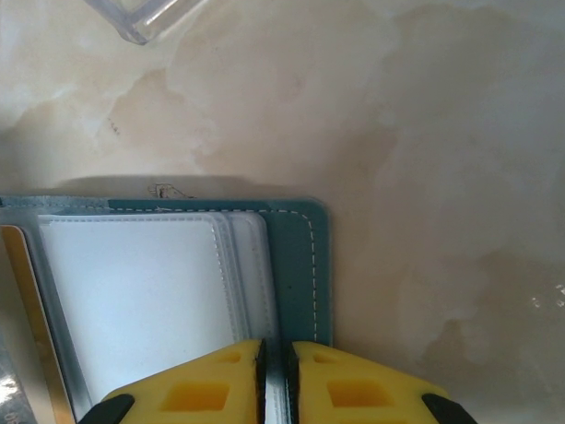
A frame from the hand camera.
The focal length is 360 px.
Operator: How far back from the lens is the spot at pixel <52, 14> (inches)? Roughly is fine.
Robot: 4 inches, roughly.
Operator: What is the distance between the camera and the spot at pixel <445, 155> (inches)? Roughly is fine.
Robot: About 3 inches.
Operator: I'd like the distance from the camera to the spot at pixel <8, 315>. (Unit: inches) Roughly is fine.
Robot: It's 4 inches away.
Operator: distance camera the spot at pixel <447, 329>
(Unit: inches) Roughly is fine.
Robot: The spot at pixel <447, 329> sits about 3 inches away.
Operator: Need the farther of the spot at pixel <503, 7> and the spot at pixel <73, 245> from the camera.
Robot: My answer is the spot at pixel <73, 245>.
